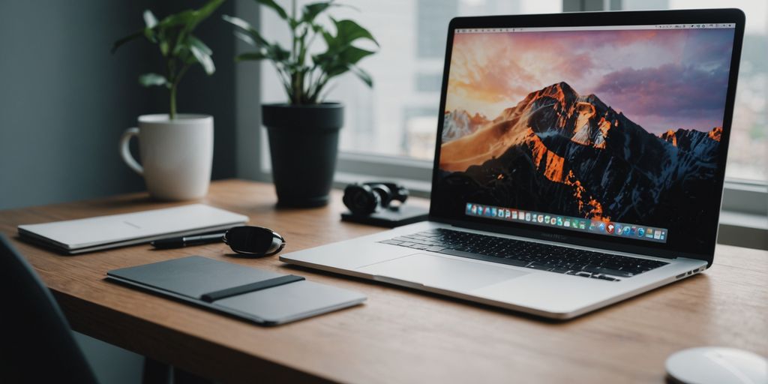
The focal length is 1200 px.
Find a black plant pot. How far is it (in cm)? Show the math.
Position in the image: (303, 151)
Endpoints: (302, 206), (303, 105)
Apparent span = sqrt((303 - 302)**2 + (206 - 105)**2) = 101 px
Actual span ~ 11.5 cm
Depth = focal length * actual span / apparent span = 1200 * 11.5 / 101 = 136.6 cm
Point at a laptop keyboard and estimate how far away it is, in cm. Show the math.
Position in the image: (526, 253)
Endpoints: (379, 242), (667, 262)
Apparent span = sqrt((667 - 379)**2 + (262 - 242)**2) = 289 px
Actual span ~ 25.2 cm
Depth = focal length * actual span / apparent span = 1200 * 25.2 / 289 = 104.6 cm
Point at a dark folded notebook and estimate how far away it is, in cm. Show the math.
Position in the image: (238, 290)
Endpoints: (109, 272), (360, 301)
Apparent span = sqrt((360 - 109)**2 + (301 - 272)**2) = 253 px
Actual span ~ 20.0 cm
Depth = focal length * actual span / apparent span = 1200 * 20.0 / 253 = 94.9 cm
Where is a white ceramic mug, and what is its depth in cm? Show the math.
Position in the image: (172, 154)
Endpoints: (138, 125), (208, 184)
Apparent span = sqrt((208 - 138)**2 + (184 - 125)**2) = 92 px
Actual span ~ 10.6 cm
Depth = focal length * actual span / apparent span = 1200 * 10.6 / 92 = 138.3 cm
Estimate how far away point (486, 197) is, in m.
1.154
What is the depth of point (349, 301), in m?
0.919
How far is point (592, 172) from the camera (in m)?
1.083
